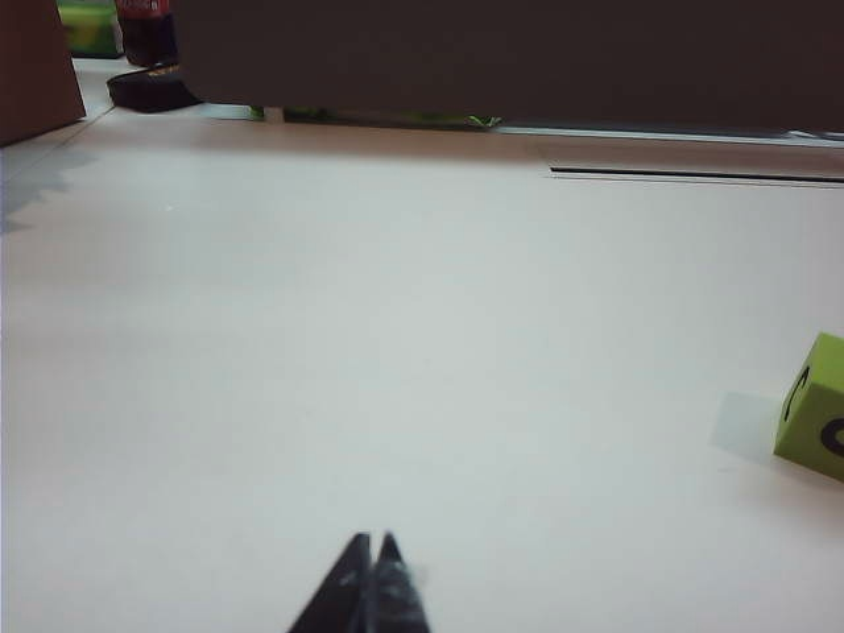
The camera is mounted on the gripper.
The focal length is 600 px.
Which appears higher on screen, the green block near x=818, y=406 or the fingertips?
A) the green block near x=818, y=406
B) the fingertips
A) the green block near x=818, y=406
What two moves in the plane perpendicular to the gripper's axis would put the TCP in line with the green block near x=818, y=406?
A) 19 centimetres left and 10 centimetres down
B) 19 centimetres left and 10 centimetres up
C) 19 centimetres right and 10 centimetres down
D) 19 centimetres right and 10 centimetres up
C) 19 centimetres right and 10 centimetres down
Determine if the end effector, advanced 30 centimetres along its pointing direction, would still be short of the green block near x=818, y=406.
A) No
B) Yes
A) No
